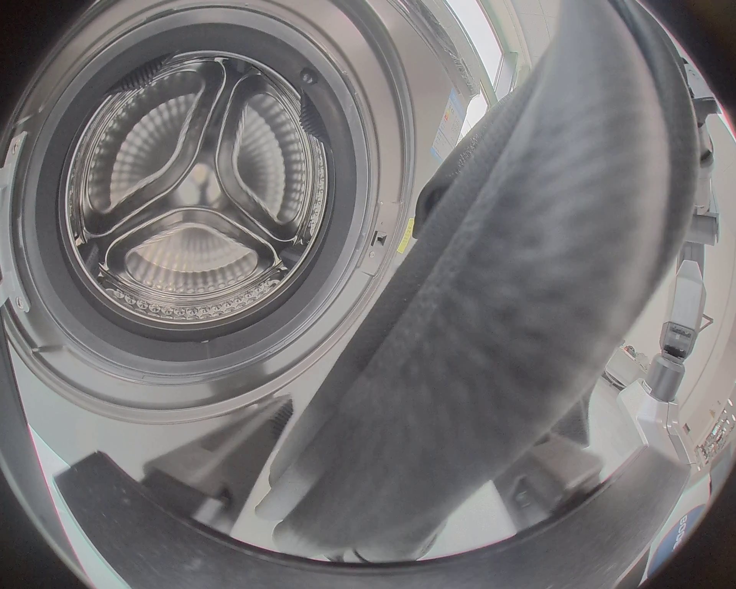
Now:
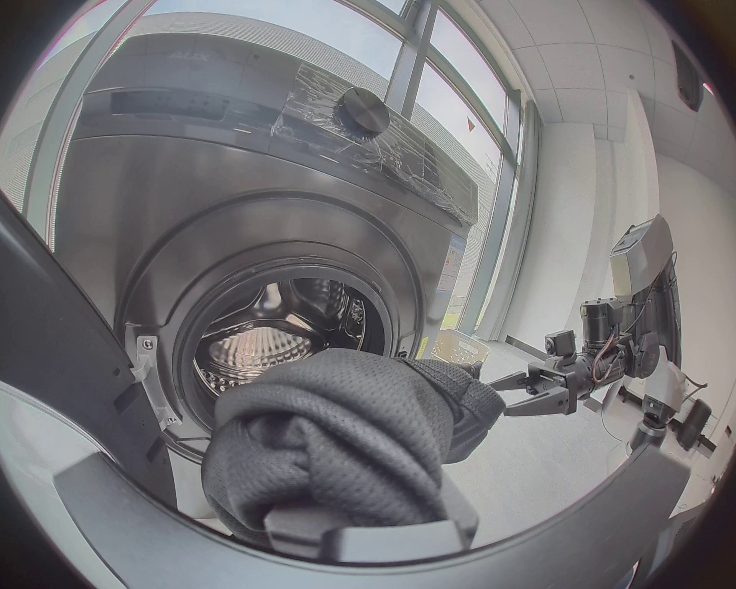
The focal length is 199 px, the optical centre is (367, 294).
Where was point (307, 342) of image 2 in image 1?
[252, 255]
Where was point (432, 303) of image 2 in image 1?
[425, 165]
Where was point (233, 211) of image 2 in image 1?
out of view
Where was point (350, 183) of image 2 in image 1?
out of view
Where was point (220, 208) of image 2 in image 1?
out of view
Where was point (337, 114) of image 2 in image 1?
out of view
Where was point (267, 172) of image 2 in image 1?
out of view
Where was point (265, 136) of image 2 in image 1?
out of view
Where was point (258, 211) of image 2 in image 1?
out of view
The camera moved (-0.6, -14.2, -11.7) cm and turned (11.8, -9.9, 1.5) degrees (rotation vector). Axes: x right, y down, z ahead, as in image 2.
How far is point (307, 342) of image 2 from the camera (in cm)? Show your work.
Same point in image 1: (252, 255)
Lens distortion: too large to triangulate
Estimated depth: about 59.8 cm
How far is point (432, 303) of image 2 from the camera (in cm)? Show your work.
Same point in image 1: (425, 165)
Lens distortion: too large to triangulate
Estimated depth: about 36.4 cm
